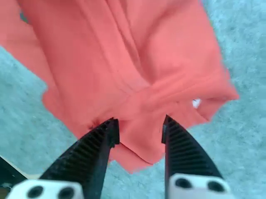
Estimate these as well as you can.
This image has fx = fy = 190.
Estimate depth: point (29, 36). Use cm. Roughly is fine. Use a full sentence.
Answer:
From where the picture was taken, point (29, 36) is about 16cm away.
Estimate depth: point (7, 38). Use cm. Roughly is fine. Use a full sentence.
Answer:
From where the picture was taken, point (7, 38) is about 16cm away.
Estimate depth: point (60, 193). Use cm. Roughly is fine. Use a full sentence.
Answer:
From where the picture was taken, point (60, 193) is about 7cm away.
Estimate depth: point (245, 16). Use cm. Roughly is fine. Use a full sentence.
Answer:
From where the picture was taken, point (245, 16) is about 15cm away.
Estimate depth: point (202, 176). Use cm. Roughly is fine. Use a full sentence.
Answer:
From where the picture was taken, point (202, 176) is about 8cm away.
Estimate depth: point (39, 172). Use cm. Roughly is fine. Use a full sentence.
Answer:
From where the picture was taken, point (39, 172) is about 26cm away.
